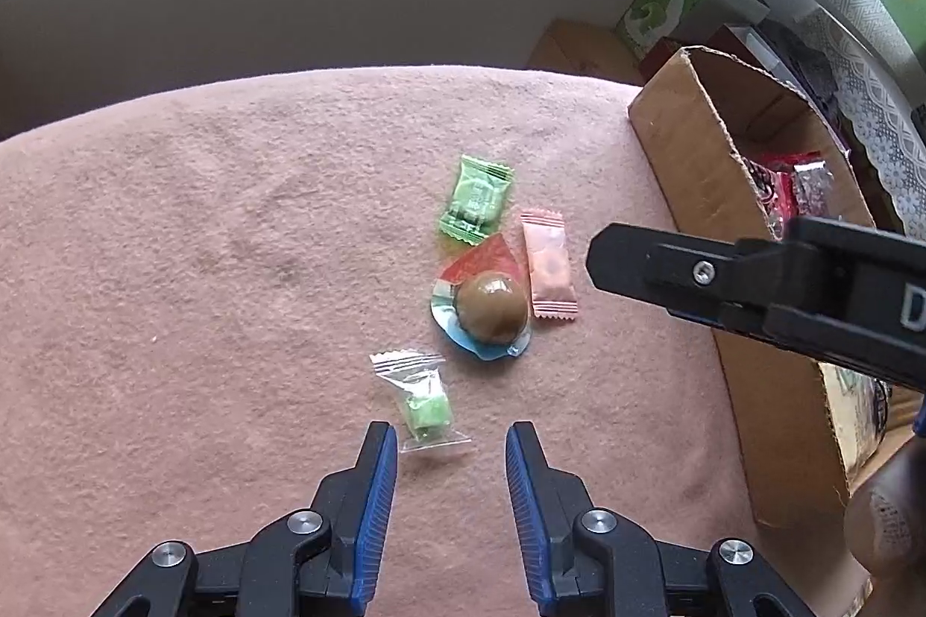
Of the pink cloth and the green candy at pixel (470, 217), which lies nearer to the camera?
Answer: pink cloth
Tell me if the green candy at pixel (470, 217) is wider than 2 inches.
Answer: no
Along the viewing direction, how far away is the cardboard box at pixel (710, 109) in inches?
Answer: 6.9
